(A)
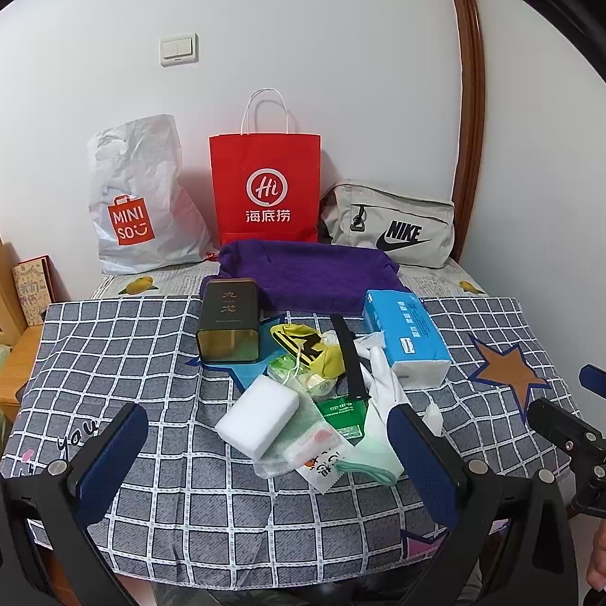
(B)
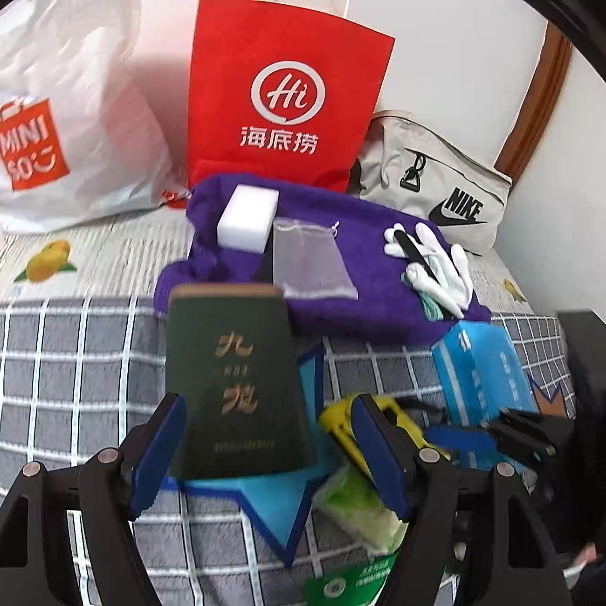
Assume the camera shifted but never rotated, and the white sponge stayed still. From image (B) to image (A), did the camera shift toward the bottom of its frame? no
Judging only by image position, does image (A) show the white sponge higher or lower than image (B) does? lower
